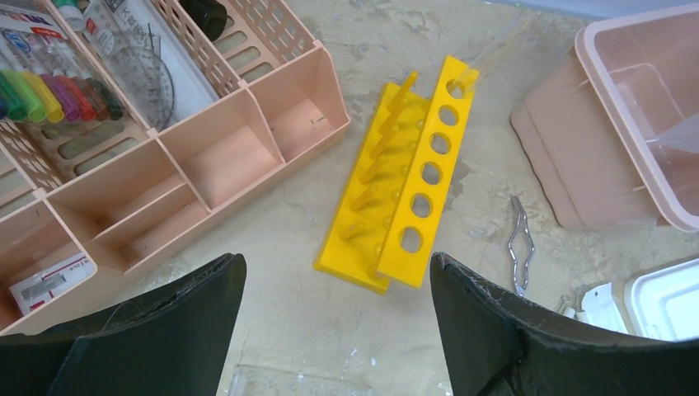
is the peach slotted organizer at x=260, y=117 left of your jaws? Yep.
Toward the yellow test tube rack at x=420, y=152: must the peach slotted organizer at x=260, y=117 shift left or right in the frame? Right.
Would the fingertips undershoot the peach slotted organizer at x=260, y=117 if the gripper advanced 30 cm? Nope.
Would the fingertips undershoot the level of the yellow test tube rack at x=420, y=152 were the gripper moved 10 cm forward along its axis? Yep.
